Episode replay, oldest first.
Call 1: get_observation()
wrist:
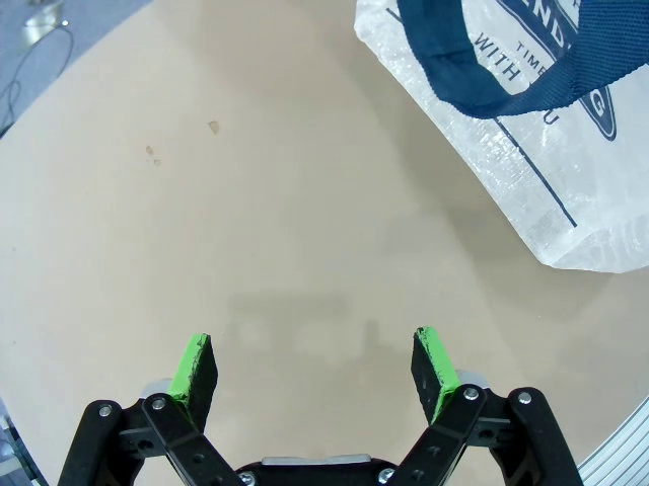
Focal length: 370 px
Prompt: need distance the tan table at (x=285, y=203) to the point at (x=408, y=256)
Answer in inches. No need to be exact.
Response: 4 in

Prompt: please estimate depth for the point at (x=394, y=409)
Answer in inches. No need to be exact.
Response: 9 in

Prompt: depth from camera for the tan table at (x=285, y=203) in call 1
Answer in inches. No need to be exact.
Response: 10 in

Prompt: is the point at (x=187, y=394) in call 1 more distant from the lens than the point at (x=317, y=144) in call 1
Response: No

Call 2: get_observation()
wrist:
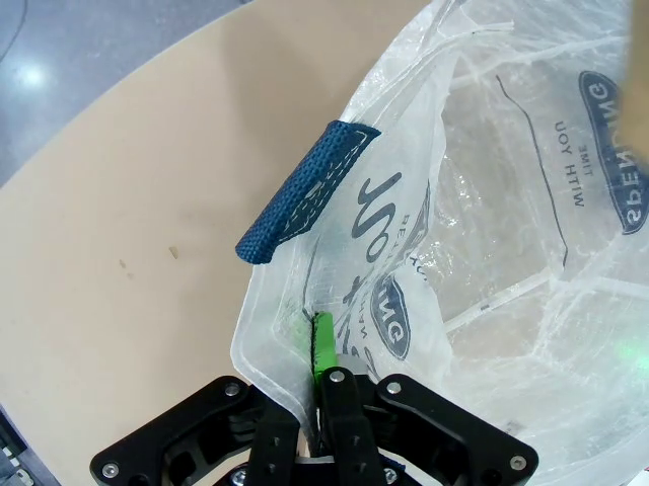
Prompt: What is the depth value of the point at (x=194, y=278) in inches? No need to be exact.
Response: 13 in

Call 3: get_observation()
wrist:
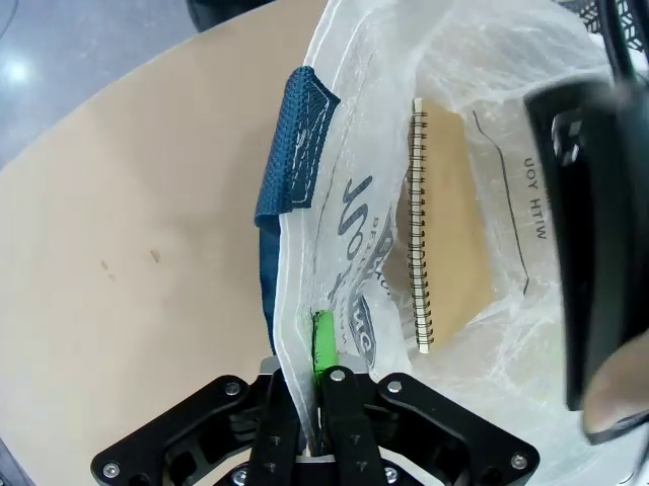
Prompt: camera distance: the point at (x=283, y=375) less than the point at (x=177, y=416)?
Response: No

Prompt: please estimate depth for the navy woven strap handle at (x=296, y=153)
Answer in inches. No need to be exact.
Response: 4 in

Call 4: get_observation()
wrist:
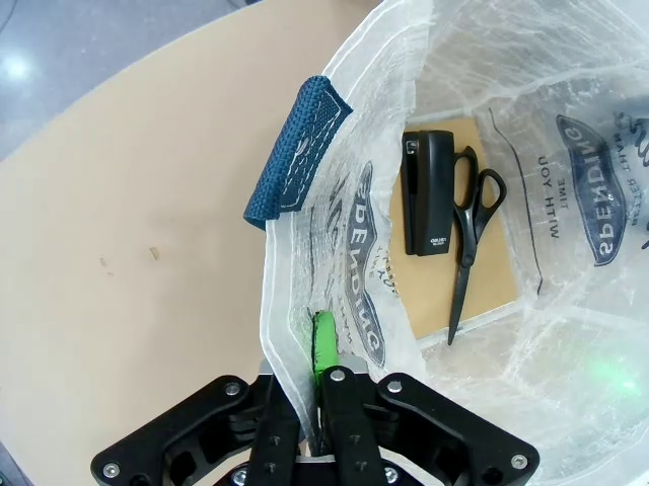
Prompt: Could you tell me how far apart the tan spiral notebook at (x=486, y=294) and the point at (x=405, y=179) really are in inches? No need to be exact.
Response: 6 in

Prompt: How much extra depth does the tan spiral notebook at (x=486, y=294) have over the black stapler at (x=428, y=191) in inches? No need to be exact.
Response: 3 in

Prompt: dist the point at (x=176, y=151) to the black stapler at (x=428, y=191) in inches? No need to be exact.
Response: 9 in

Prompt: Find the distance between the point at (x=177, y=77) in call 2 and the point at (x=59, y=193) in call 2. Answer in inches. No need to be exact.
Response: 7 in

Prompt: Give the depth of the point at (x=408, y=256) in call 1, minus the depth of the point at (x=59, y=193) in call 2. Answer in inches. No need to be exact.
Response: -3 in

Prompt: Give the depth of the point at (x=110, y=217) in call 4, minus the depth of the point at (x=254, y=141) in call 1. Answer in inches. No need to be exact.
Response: 2 in

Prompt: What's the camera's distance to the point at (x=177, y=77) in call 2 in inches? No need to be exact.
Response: 13 in

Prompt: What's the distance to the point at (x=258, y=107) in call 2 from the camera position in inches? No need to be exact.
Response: 13 in

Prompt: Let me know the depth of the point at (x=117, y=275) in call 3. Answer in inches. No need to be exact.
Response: 13 in

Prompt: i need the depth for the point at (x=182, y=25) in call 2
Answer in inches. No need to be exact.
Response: 46 in

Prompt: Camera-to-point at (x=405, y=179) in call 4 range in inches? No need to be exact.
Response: 13 in

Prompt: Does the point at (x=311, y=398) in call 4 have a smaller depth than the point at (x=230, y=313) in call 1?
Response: Yes

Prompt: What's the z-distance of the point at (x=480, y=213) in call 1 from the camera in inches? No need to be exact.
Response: 10 in

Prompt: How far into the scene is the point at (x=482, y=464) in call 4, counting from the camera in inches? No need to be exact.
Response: 3 in

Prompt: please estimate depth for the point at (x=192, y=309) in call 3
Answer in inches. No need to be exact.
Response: 13 in

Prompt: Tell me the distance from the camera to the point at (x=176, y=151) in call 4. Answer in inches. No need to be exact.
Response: 13 in

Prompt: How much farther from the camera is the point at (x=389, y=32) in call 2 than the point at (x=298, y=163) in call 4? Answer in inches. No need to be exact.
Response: 9 in

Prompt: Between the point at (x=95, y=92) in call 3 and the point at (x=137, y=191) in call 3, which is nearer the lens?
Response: The point at (x=137, y=191) in call 3

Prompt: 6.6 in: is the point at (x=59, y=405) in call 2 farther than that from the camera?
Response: Yes

